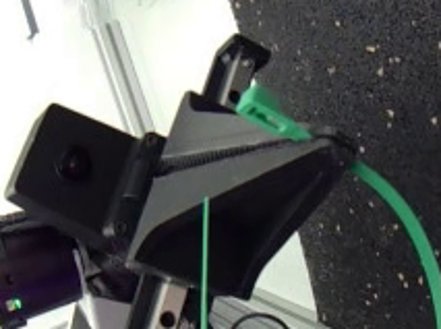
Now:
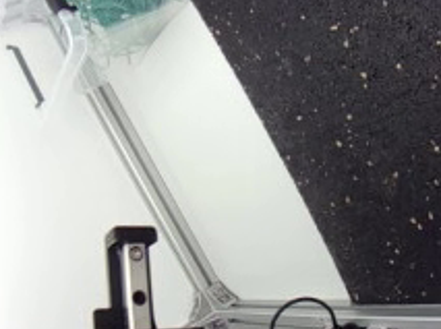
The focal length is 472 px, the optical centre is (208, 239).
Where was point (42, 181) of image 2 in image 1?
[27, 110]
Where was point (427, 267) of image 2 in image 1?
[402, 324]
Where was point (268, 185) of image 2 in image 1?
hidden
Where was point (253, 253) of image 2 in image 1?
hidden
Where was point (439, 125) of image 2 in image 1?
out of view
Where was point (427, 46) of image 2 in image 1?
out of view
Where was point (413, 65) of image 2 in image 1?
out of view
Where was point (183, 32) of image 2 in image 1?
out of view
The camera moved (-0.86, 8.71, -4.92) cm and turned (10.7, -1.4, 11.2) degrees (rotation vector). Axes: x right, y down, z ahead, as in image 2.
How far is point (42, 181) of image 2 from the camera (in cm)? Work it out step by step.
Same point in image 1: (27, 110)
Lens distortion: too large to triangulate
Depth by eye ≈ 79.7 cm
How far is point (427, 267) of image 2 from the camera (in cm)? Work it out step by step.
Same point in image 1: (402, 324)
Lens distortion: too large to triangulate
Depth by eye ≈ 43.6 cm
